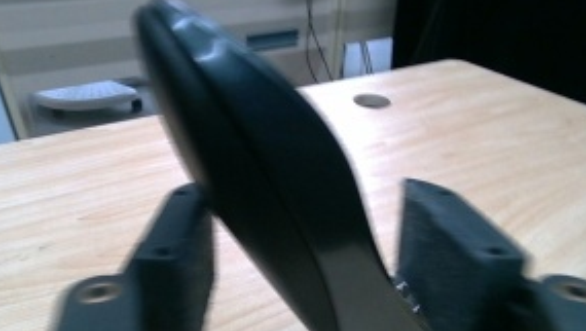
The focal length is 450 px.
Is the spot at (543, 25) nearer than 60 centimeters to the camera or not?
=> No
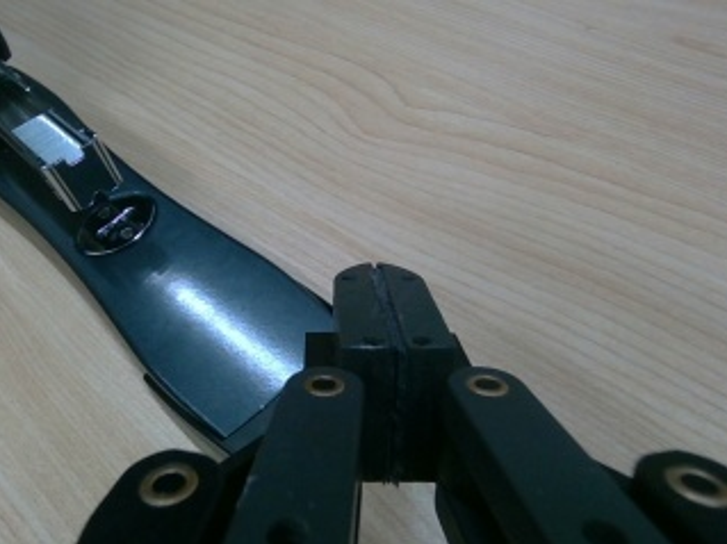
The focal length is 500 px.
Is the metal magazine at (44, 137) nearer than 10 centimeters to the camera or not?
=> No
